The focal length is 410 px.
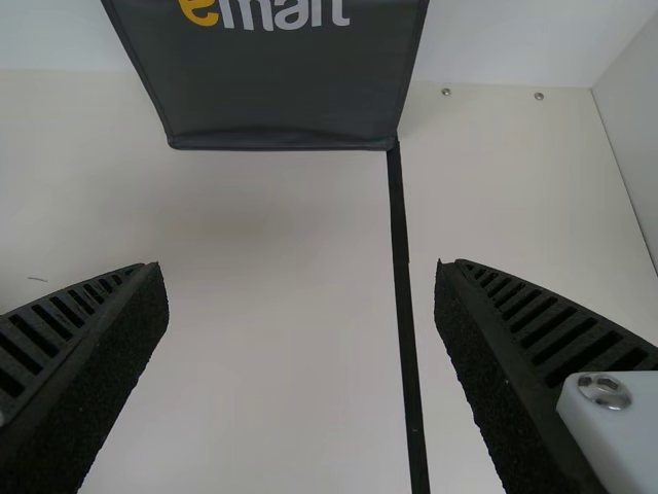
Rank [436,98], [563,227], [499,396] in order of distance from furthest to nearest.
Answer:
[436,98] → [563,227] → [499,396]

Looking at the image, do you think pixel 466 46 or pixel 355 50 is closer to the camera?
pixel 355 50

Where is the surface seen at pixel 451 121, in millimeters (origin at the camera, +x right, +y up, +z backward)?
(172, 176, -567)

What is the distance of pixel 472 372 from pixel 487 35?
1.848 ft

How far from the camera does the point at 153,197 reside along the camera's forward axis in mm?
494

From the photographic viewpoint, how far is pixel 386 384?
0.415m

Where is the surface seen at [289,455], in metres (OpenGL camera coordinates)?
(-0.039, -0.199, -0.383)

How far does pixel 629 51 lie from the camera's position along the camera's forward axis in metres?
0.531

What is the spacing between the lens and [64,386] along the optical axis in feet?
0.230

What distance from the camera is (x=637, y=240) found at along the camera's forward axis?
502 mm

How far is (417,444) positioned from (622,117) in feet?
1.657

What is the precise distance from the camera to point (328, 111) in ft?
1.552

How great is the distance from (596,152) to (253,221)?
480 millimetres

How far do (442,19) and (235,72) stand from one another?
0.917 ft

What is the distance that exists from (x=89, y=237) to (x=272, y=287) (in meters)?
0.224

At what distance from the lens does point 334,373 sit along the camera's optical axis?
417 mm

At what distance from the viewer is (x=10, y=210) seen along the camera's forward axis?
478mm

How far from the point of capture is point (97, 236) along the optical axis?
469 mm

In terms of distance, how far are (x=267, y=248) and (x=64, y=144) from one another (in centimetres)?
30.9

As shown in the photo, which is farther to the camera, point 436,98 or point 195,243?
point 436,98

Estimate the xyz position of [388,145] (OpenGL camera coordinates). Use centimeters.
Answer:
(7.7, 13.3, -53.3)

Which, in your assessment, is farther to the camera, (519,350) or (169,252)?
(169,252)

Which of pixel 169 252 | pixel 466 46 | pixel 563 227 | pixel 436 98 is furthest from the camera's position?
pixel 436 98
